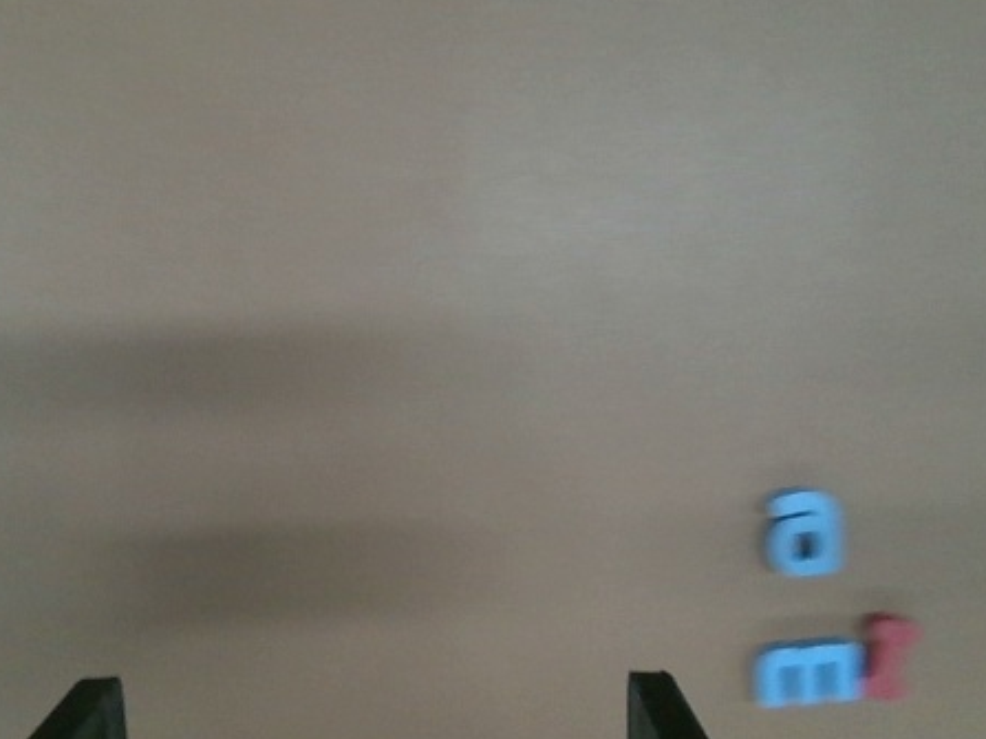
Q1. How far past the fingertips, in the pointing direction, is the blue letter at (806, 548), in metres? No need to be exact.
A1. About 0.15m.

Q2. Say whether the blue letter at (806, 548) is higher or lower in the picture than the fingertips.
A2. Higher.

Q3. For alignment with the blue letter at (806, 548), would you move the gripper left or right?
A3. Right.

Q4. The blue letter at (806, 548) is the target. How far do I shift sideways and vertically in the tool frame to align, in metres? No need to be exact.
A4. Right by 0.15m, down by 0.02m.

